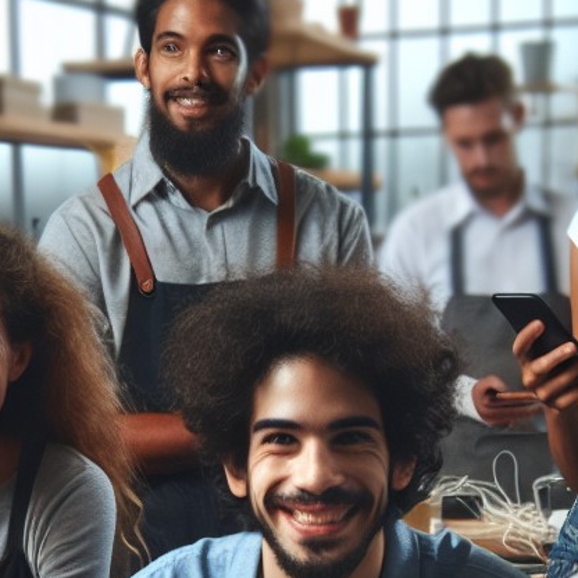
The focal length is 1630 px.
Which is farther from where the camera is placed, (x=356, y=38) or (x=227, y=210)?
(x=356, y=38)

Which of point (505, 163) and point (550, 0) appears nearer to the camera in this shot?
point (505, 163)

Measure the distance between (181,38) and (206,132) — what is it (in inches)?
6.3

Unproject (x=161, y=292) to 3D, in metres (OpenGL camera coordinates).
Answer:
(-0.21, -0.01, -2.71)

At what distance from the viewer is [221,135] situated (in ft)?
9.01

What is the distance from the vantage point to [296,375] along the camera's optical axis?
1.65 m

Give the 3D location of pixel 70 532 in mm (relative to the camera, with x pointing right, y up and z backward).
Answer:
(-278, -309, -2066)

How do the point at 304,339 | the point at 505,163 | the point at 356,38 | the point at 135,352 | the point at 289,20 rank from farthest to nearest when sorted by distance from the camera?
1. the point at 356,38
2. the point at 289,20
3. the point at 505,163
4. the point at 135,352
5. the point at 304,339

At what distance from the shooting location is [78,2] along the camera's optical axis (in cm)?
810

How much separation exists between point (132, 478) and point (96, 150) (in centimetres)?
432

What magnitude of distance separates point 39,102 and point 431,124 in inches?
123

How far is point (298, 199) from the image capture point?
2832 millimetres

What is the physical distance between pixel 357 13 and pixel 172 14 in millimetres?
5242

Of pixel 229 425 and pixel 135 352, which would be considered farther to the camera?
pixel 135 352

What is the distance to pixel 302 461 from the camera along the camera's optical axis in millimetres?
1617

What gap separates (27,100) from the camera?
641cm

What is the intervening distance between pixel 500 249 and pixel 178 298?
2.24 metres

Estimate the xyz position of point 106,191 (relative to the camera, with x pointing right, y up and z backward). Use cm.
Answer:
(-31, 16, -277)

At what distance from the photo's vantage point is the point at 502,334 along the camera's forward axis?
13.7ft

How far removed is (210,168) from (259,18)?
268 mm

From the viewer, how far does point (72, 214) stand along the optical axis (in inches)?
110

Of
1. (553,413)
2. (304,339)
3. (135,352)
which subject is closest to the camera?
(304,339)

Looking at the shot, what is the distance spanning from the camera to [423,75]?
922 cm
